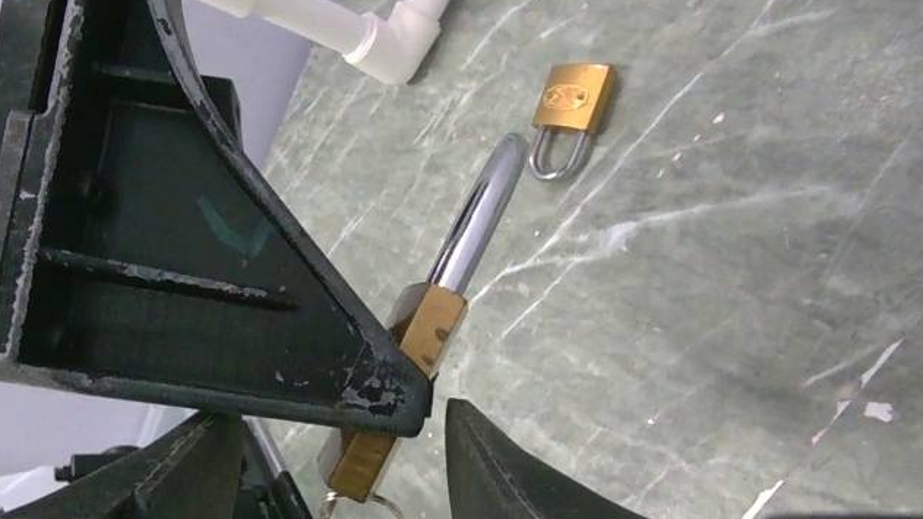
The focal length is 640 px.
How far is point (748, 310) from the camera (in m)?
0.237
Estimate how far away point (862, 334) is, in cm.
20.6
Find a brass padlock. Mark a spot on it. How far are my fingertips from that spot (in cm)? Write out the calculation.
Where the fingertips would meet: pixel (342, 408), depth ≈ 14.9 cm
Brass padlock: pixel (577, 91), depth ≈ 30.6 cm
Ahead = object depth - fingertip depth = 30.6 - 14.9 = 15.7 cm
Right of the fingertips ≈ 10.8 cm
Down from the fingertips ≈ -13.4 cm
Total distance = √(ahead² + right² + down²) = √(15.7² + 10.8² + (-13.4)²) = 23.3 cm
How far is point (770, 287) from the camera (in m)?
0.232
